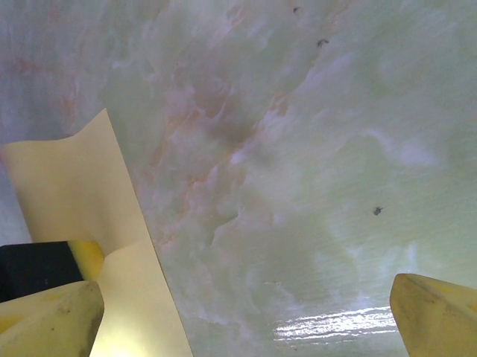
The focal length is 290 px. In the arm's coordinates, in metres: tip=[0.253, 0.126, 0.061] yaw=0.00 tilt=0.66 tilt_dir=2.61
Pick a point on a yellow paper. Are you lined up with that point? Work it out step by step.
Yellow paper: pixel (71, 181)
Going straight down, the gripper lands at: (305, 245)
Error right in the picture ≈ -0.196 m
Error up in the picture ≈ 0.022 m
Picture right, in the arm's axes = (cos(yaw), sin(yaw)) = (cos(0.00), sin(0.00)) = (1.000, 0.000)
Picture up, in the arm's axes = (-sin(yaw), cos(yaw)) = (0.000, 1.000)
Move = error right × picture right + error up × picture up = -0.196 × (1.000, 0.000) + 0.022 × (0.000, 1.000) = (-0.196, 0.022) m
Target = tip + move = (0.253, 0.126) + (-0.196, 0.022) = (0.057, 0.148) m
Length of the move = √((-0.196)² + 0.022²) = 0.197 m
Lined up (within 0.02 m)? 0.197 ≥ 0.02, so no
